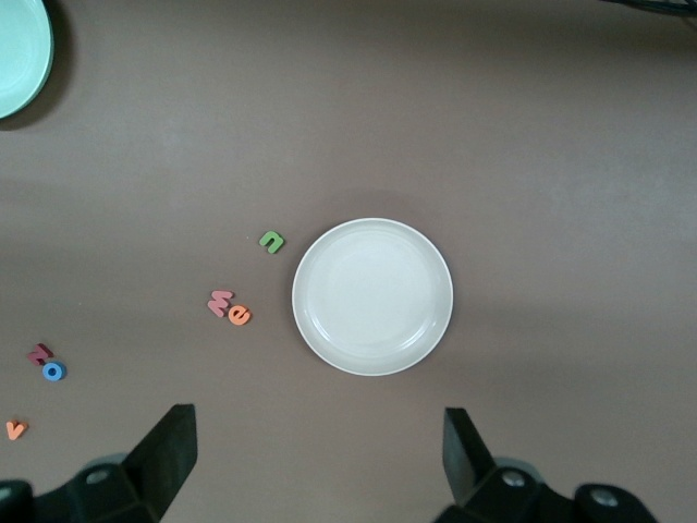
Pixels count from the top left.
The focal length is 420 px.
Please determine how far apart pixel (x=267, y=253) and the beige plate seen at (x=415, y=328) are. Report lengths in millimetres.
213 mm.

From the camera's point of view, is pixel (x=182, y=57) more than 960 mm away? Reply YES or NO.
NO.

